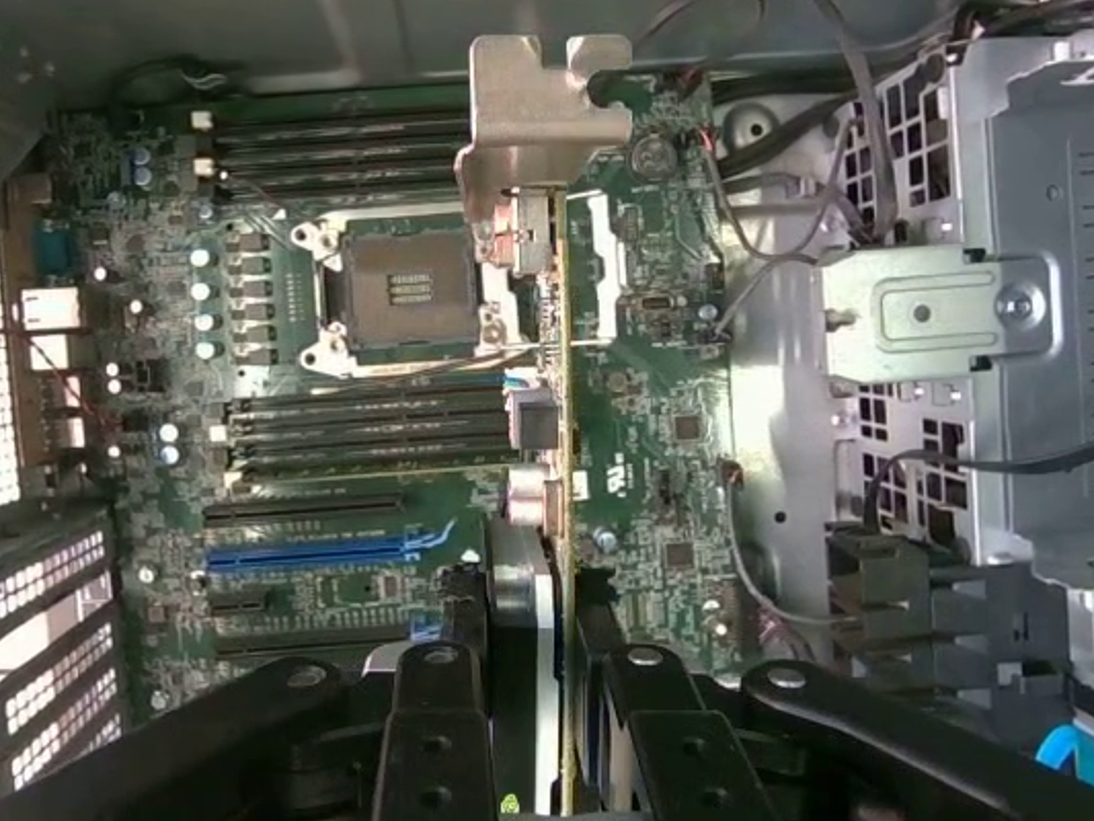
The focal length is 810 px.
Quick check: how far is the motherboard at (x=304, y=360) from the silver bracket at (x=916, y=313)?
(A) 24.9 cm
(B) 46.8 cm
(A) 24.9 cm

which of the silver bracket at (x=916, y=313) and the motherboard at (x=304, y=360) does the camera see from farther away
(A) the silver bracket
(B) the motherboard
(B) the motherboard

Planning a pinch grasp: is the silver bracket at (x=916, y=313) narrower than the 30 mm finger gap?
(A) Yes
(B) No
(B) No

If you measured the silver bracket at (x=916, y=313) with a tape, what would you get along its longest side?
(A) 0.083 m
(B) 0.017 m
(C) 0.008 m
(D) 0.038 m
(A) 0.083 m

